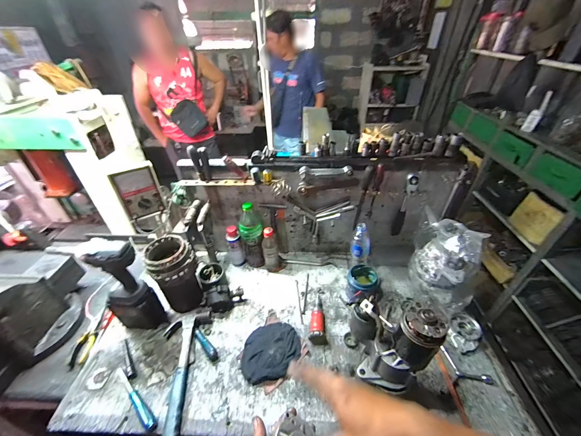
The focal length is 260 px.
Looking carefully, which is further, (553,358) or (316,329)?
(553,358)

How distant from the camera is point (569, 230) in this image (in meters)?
1.22

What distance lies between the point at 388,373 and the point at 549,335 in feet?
4.04

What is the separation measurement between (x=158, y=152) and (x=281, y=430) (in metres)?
2.18

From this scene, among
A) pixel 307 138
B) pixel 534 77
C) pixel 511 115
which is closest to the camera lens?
pixel 307 138

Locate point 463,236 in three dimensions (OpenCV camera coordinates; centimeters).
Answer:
(48.8, 5.2, 72.3)

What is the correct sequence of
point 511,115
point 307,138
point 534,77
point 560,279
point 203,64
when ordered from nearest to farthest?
1. point 307,138
2. point 560,279
3. point 534,77
4. point 511,115
5. point 203,64

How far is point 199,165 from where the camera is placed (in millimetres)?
786

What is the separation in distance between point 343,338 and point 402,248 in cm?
39.7

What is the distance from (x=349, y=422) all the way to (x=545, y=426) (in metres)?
1.63

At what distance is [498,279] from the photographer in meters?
1.51

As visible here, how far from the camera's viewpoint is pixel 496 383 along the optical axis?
644mm

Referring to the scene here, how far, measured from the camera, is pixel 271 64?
201.4cm

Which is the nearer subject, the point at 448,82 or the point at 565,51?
the point at 565,51

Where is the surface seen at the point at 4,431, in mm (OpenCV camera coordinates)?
(-1021, 763, 912)

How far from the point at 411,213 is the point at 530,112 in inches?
48.45

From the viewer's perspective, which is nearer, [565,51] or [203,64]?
[565,51]

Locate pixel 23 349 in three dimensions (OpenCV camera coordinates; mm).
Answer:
(-734, 363, 703)

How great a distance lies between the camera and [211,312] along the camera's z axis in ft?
2.73

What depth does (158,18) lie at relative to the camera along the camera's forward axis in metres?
1.61

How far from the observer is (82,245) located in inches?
24.37

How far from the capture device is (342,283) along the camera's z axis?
91.1 centimetres

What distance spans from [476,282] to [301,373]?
1.73 meters
